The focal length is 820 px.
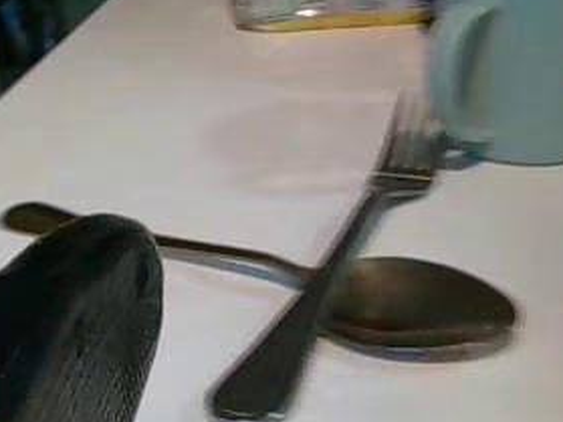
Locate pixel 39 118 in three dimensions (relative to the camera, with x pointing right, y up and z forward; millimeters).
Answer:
(-120, 47, 421)

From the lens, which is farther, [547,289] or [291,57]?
[291,57]

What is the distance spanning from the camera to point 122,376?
0.306ft

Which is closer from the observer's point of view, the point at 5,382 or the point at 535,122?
the point at 5,382

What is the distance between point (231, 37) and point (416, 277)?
0.32m

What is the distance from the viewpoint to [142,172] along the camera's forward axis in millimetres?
351

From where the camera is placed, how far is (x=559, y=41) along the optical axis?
304 mm

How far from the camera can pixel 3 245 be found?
300 mm

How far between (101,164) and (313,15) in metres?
0.22

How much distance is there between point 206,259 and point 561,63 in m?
0.15

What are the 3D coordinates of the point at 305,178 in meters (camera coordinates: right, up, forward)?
(0.010, 0.013, 0.333)

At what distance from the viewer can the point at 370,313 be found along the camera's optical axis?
24.2cm

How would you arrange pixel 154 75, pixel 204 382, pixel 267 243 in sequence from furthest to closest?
pixel 154 75 → pixel 267 243 → pixel 204 382

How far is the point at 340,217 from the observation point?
0.994 ft

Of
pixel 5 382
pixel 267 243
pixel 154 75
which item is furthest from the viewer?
pixel 154 75

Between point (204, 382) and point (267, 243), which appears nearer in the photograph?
point (204, 382)

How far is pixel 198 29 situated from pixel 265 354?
367 millimetres

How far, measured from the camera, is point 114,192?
333 millimetres

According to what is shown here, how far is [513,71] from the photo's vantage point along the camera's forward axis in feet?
1.02

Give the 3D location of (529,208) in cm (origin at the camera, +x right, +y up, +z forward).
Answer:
(9.2, 0.1, 29.7)

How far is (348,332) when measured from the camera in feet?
0.78

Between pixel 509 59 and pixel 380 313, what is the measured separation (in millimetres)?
128
